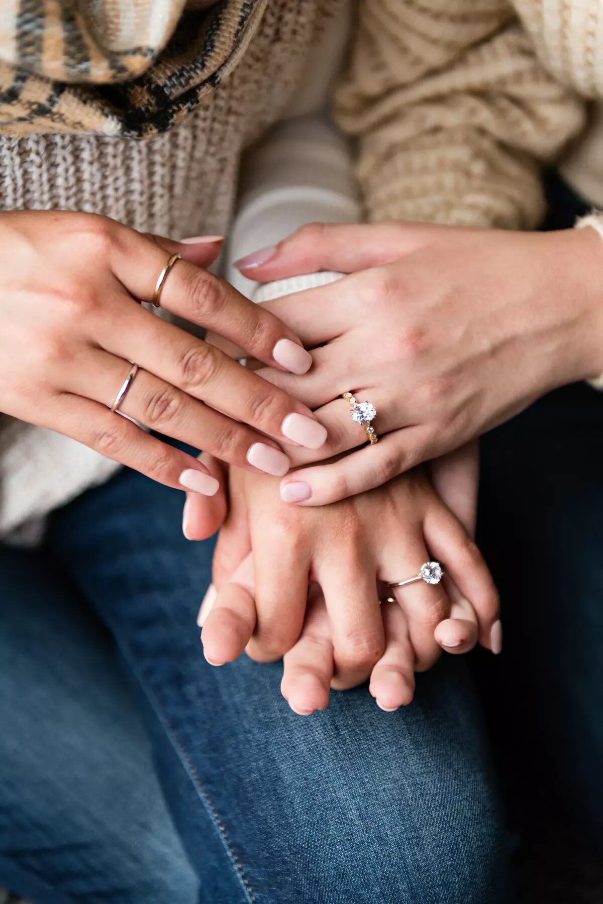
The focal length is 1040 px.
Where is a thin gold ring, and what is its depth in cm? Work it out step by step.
Position in the image: (164, 278)
Edges: (153, 306), (174, 254)
Apparent size = sqrt((174 - 153)^2 + (306 - 254)^2) = 56 px
True size ≈ 1.8 cm
Depth = focal length * true size / apparent size = 1040 * 1.8 / 56 = 33.4 cm
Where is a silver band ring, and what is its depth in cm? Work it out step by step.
Position in the image: (423, 575)
Edges: (388, 587), (441, 569)
Apparent size = sqrt((441 - 388)^2 + (587 - 569)^2) = 56 px
True size ≈ 2.0 cm
Depth = focal length * true size / apparent size = 1040 * 2.0 / 56 = 37.1 cm
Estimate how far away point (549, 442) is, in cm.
49.2
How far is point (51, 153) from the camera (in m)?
0.362
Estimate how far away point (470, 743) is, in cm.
39.1
